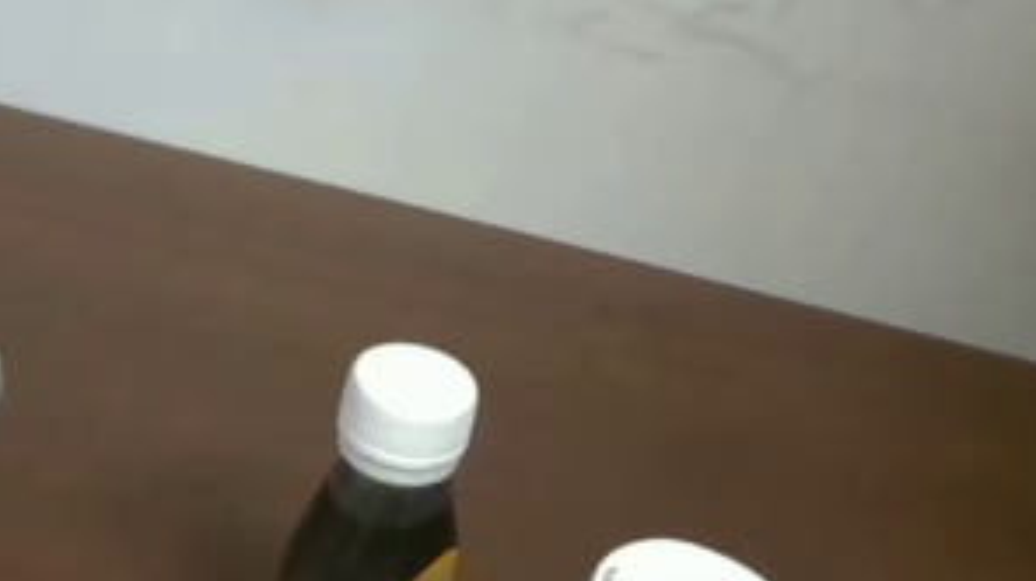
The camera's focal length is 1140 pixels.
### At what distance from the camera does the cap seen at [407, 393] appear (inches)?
10.0 in

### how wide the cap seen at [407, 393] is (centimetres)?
2.9 cm

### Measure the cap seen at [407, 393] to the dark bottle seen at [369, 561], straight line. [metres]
0.042 m

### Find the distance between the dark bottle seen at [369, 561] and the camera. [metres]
0.263 m

